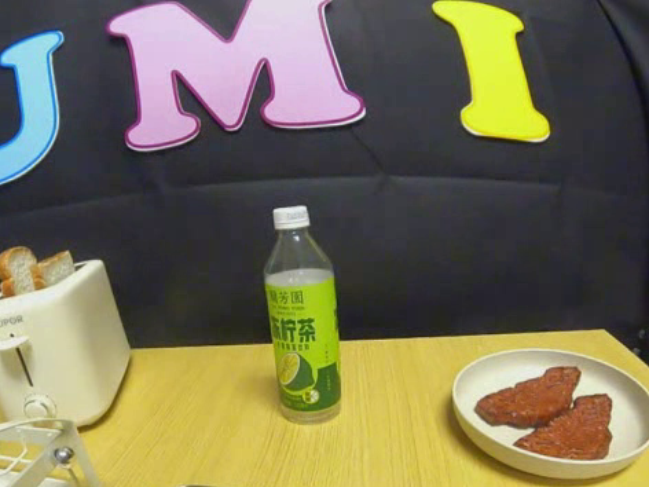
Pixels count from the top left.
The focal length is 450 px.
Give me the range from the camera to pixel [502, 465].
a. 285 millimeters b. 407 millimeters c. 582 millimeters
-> a
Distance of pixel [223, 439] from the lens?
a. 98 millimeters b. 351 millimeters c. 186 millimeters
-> b
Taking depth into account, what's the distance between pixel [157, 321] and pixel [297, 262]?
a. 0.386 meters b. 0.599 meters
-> a
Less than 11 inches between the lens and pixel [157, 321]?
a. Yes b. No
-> b
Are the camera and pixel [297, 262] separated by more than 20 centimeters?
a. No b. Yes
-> b
